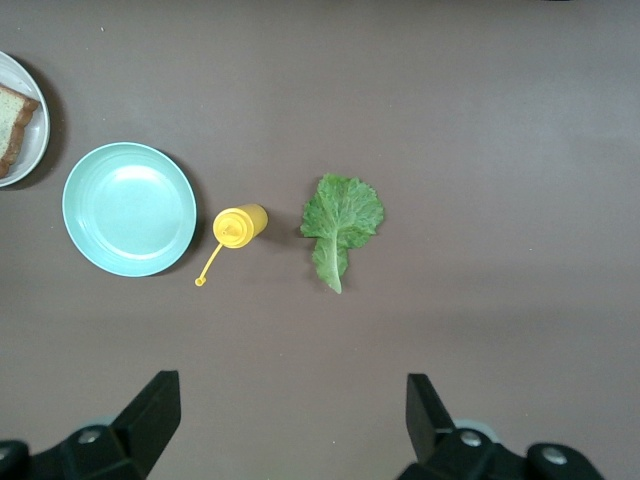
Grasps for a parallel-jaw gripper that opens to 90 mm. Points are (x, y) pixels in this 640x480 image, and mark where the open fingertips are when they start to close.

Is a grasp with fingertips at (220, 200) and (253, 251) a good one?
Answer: Yes

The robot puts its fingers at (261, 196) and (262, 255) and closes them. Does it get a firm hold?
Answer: No

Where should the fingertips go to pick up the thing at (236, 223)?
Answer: [[223, 201], [250, 250]]

